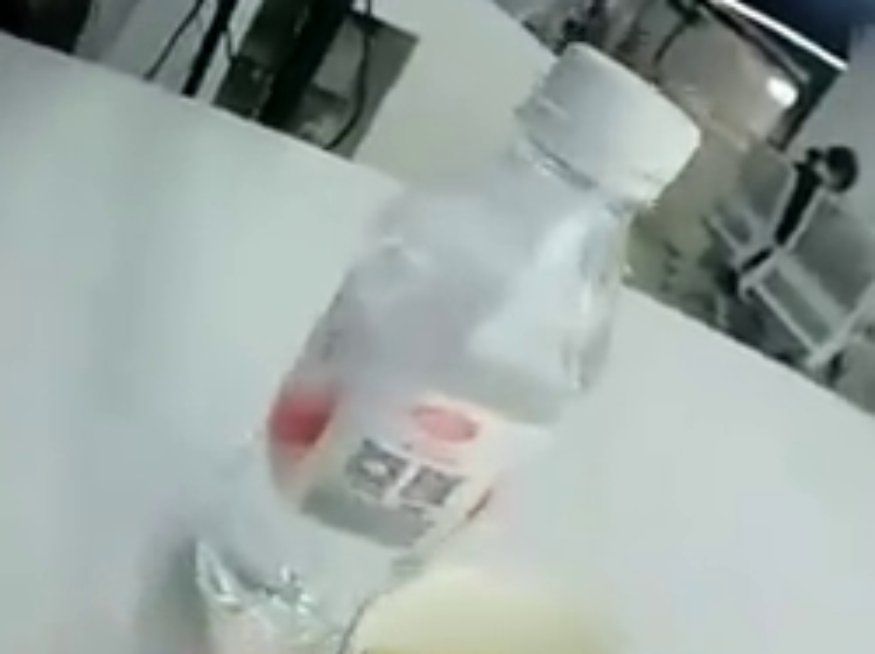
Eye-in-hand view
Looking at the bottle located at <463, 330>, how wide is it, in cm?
5.4 cm or so.

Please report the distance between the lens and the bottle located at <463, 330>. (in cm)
About 14.1 cm from the camera.

